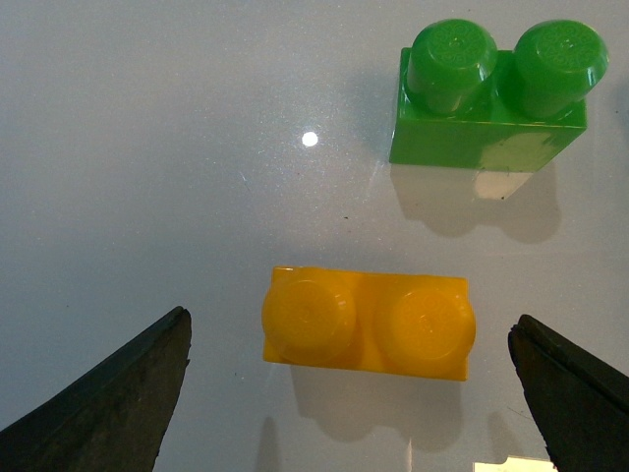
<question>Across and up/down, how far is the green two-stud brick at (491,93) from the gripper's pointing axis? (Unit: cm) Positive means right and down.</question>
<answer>+5.2, -4.6</answer>
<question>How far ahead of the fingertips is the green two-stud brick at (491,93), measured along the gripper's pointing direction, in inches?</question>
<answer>2.5</answer>
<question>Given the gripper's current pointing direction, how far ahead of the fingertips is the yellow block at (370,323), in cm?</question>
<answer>1.2</answer>
